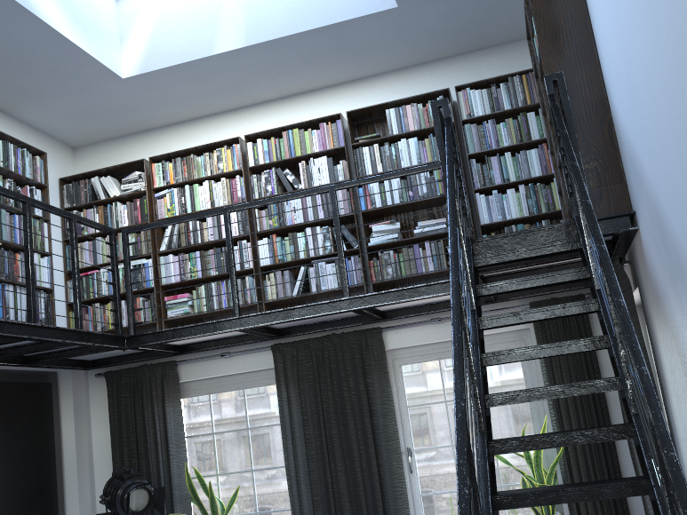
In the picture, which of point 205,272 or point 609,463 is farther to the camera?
point 205,272

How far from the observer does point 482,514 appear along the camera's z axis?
2409 mm

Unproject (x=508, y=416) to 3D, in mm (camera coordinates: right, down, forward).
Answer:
(1280, 1235, 6130)

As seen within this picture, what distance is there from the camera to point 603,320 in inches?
140

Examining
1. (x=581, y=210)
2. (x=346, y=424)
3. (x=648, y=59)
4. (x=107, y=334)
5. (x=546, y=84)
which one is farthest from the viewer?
(x=346, y=424)

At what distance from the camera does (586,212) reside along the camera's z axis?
3.19 m

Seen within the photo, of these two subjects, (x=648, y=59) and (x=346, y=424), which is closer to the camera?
(x=648, y=59)

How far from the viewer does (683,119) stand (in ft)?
8.28

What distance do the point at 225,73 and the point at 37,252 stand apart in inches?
80.5

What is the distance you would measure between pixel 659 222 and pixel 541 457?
2.85 meters

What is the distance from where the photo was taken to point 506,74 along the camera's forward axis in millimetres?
6437

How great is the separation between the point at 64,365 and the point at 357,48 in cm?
355

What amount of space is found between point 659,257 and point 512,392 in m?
0.97

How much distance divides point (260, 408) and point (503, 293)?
3336mm

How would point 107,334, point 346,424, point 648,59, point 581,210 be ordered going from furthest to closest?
1. point 346,424
2. point 107,334
3. point 581,210
4. point 648,59

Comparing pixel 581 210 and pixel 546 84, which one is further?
pixel 546 84

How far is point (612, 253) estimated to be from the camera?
15.2ft

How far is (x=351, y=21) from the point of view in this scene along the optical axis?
5768 mm

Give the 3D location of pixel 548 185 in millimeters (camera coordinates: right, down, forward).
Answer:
(1611, -569, 6191)

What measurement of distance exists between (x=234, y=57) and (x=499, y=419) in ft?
11.4

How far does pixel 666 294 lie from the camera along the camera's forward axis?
3.53m

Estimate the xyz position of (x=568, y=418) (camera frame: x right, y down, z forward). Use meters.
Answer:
(1.64, 1.18, 5.79)

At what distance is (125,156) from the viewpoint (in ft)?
23.8
